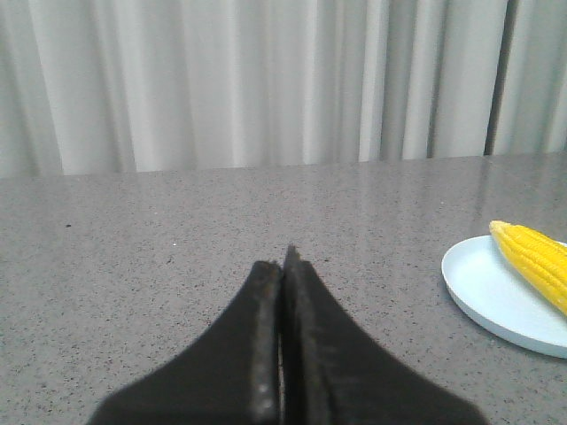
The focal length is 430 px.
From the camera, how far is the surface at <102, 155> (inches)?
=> 31.2 in.
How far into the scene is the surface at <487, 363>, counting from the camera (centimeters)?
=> 35.1 cm.
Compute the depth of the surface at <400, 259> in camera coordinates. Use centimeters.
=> 49.5 cm.
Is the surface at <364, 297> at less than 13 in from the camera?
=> No.
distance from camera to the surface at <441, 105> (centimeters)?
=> 81.3 cm.
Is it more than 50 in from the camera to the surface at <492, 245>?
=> No.
